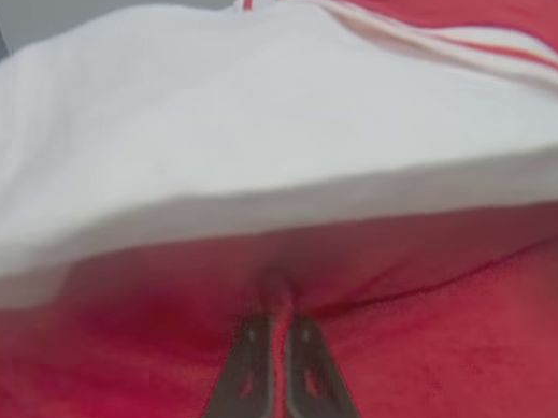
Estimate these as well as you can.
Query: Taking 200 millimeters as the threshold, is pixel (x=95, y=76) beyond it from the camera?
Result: No.
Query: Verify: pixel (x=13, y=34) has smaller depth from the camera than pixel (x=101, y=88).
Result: No.
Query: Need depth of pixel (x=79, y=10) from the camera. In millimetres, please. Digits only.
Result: 587
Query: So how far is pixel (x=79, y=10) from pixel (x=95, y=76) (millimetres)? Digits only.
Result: 543
